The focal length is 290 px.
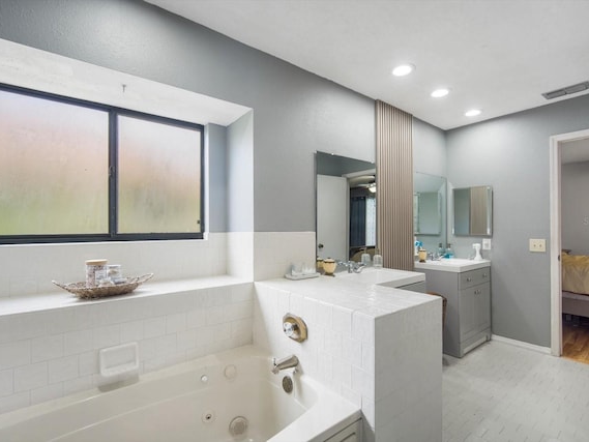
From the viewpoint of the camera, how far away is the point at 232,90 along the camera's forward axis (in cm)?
196

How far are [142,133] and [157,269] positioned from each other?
0.99 metres

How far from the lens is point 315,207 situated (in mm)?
2383

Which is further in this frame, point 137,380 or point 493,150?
point 493,150

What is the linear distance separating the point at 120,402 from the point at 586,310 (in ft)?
16.1

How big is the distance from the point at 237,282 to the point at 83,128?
1.41 meters

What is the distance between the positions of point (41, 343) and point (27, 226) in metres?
0.75

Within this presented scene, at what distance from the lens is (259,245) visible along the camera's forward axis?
2.06 metres

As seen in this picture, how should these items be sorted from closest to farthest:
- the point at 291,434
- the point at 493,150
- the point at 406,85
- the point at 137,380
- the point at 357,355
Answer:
the point at 291,434 → the point at 357,355 → the point at 137,380 → the point at 406,85 → the point at 493,150

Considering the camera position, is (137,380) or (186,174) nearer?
(137,380)

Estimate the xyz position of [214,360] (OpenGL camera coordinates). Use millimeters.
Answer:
(-483, -845, -1768)

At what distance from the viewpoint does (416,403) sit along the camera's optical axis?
142 centimetres

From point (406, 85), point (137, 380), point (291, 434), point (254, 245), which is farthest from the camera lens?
point (406, 85)

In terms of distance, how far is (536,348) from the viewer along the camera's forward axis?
304 cm

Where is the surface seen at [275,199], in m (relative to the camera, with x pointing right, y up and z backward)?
(-0.14, 0.16, -2.15)

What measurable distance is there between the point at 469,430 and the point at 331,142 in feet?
7.42

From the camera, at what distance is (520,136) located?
320 cm

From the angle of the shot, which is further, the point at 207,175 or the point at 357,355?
the point at 207,175

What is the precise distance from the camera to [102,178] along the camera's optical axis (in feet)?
6.36

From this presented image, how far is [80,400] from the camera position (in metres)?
1.38

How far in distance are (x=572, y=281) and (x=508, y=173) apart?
1.71 metres

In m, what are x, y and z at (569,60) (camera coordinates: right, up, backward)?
(2.04, 1.19, -2.19)

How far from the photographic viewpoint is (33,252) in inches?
64.1
